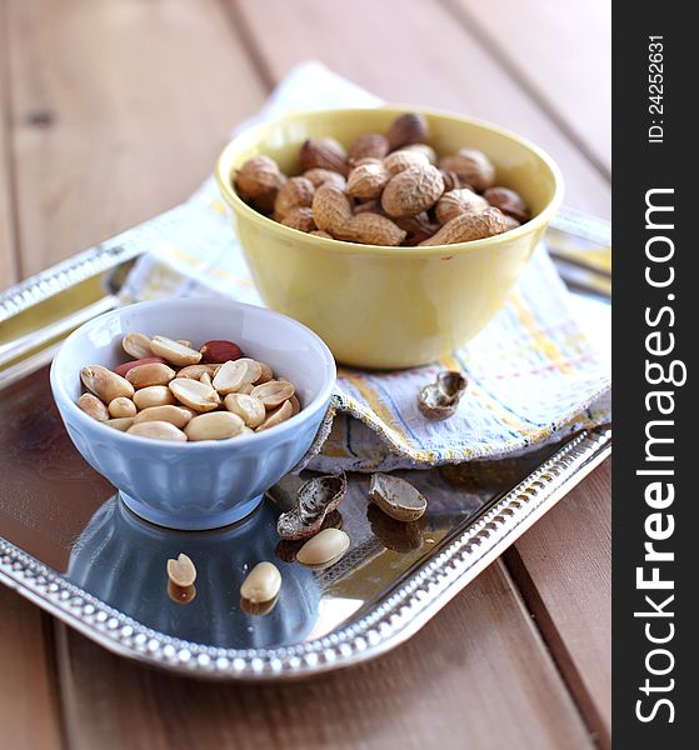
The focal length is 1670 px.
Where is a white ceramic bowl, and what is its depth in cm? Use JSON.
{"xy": [196, 464], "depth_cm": 54.8}
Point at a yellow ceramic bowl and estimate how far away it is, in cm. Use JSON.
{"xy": [389, 278], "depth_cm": 62.4}
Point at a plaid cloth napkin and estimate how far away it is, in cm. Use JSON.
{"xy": [380, 408], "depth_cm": 63.8}
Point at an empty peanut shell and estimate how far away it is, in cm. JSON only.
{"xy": [397, 498], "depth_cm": 59.4}
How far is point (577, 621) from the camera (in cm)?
55.4
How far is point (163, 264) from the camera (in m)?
0.72
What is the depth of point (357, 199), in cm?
65.5
